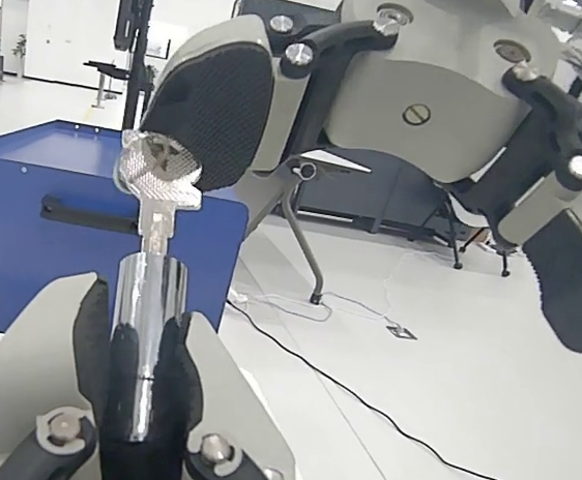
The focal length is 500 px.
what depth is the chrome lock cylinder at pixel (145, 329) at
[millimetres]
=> 117 mm.
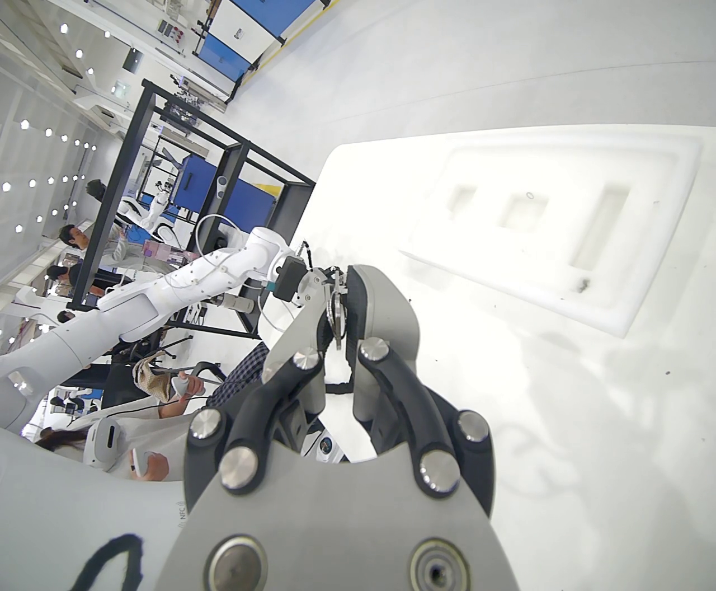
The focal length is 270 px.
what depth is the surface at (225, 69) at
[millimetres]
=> 4258 mm.
